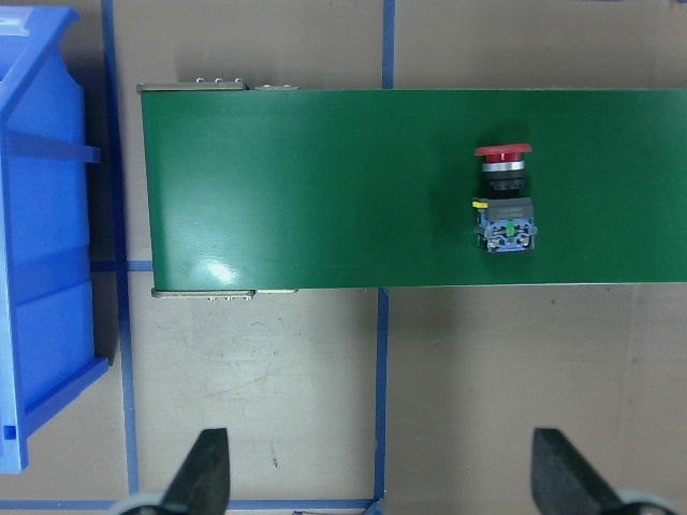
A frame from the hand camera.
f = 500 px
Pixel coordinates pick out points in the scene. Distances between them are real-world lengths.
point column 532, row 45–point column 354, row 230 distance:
232 mm
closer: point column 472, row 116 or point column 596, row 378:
Point column 472, row 116
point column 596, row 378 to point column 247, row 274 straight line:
348 mm
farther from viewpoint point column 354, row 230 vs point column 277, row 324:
Point column 277, row 324
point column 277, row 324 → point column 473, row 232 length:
199 mm
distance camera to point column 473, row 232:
388 mm
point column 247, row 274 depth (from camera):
387 mm
